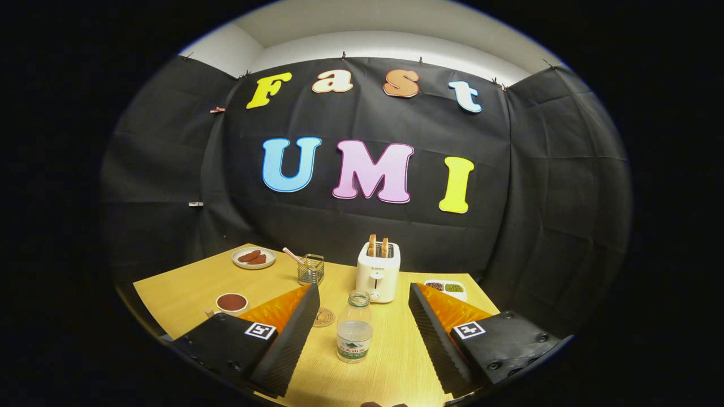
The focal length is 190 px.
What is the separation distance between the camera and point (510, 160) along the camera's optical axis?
753 millimetres

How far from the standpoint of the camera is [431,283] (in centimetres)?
59.6

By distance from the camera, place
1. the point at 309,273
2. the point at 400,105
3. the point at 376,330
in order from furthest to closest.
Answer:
the point at 400,105, the point at 309,273, the point at 376,330

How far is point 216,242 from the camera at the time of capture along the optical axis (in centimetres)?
89.8

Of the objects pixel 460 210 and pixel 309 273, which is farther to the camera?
pixel 460 210

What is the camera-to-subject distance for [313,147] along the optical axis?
0.820m

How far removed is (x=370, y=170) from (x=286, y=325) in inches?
30.96

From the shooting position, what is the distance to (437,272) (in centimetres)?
83.2

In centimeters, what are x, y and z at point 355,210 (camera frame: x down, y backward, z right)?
(-0.5, -82.8, -5.0)

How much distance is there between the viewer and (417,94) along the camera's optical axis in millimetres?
766

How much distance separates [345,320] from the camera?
0.760ft

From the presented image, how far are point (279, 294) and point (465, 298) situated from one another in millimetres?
586

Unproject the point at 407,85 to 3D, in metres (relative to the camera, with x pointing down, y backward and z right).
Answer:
(-0.783, -0.766, 0.222)

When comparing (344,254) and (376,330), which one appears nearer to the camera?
(376,330)

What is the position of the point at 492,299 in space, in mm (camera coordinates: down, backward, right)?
(572, -747, 712)

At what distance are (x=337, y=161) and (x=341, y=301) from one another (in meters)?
0.660

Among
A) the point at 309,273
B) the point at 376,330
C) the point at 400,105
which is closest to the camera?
the point at 376,330

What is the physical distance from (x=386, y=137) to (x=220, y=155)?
1039 mm

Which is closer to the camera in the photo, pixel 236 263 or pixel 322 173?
pixel 236 263

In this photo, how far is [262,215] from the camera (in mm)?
876

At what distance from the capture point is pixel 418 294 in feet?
0.380

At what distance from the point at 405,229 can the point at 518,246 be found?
2.033 ft

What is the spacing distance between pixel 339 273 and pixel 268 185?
0.611 m
